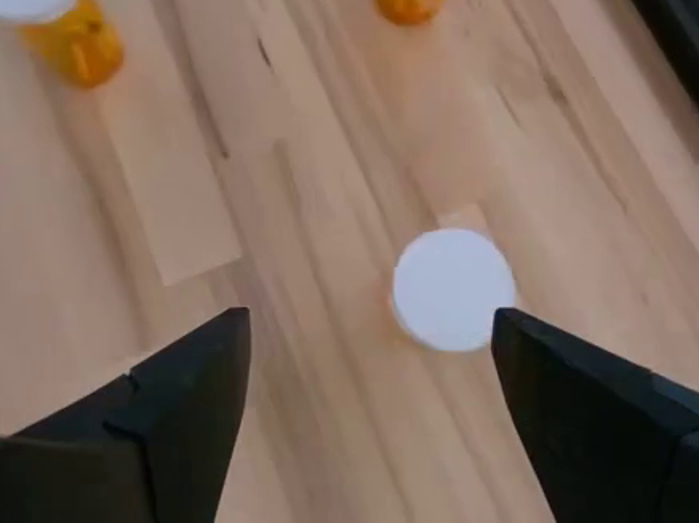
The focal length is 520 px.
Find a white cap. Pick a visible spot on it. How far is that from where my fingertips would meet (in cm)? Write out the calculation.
Where the fingertips would meet: at (378, 327), depth ≈ 10.9 cm
White cap: at (451, 275), depth ≈ 19.2 cm
Forward = object depth - fingertip depth = 19.2 - 10.9 = 8.3 cm
Right of the fingertips ≈ 3.5 cm
Down from the fingertips ≈ -0.5 cm
Straight-line distance = √(forward² + right² + down²) = √(8.3² + 3.5² + (-0.5)²) = 9.0 cm
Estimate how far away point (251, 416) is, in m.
0.244
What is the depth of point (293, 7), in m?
0.290
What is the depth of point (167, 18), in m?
0.288
